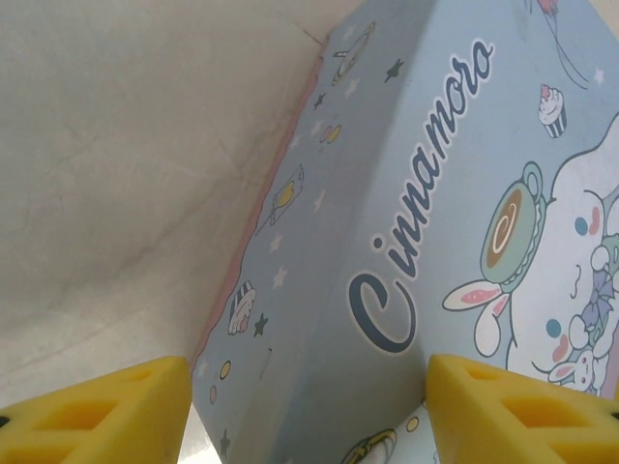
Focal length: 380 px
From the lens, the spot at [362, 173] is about 9.0 cm away.
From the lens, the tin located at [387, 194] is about 8.6 cm away.
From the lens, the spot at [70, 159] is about 12.1 cm away.
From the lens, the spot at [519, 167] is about 10.5 cm away.
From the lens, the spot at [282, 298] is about 9.7 cm away.
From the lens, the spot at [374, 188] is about 8.6 cm away.
